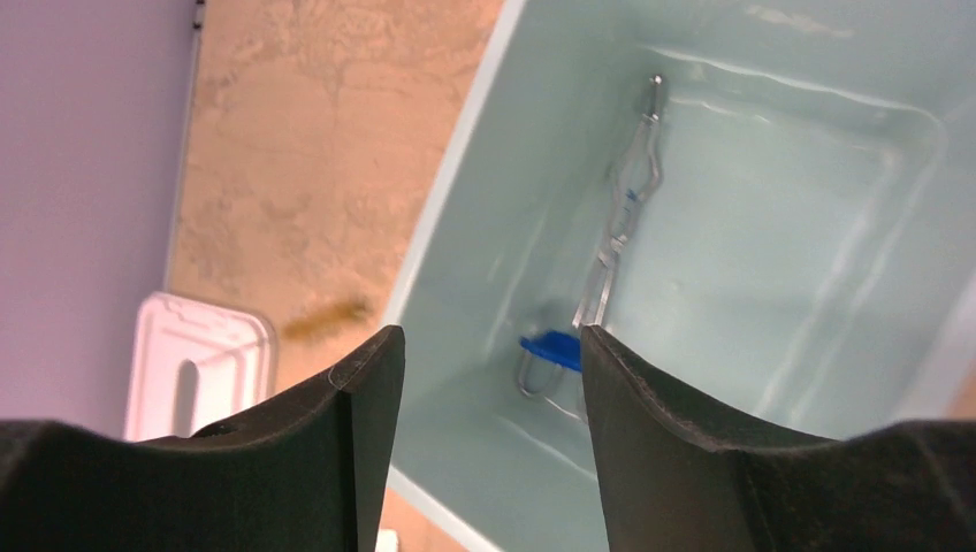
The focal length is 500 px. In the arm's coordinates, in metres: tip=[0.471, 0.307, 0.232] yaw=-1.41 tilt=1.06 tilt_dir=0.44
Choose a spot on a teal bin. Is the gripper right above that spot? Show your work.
Teal bin: pixel (794, 296)
Spot straight below the gripper: (633, 334)
Offset right in the picture ≈ 0.097 m
Offset up in the picture ≈ 0.022 m
Picture right, in the arm's axes = (cos(yaw), sin(yaw)) = (cos(-1.41), sin(-1.41)) = (0.160, -0.987)
Picture up, in the arm's axes = (-sin(yaw), cos(yaw)) = (0.987, 0.160)
Move = offset right × picture right + offset up × picture up = 0.097 × (0.160, -0.987) + 0.022 × (0.987, 0.160) = (0.037, -0.092) m
New position = tip + move = (0.471, 0.307) + (0.037, -0.092) = (0.508, 0.215) m
Length of the move = √(0.037² + (-0.092)²) = 0.099 m
Lined up (within 0.02 m)? 0.099 ≥ 0.02, so no
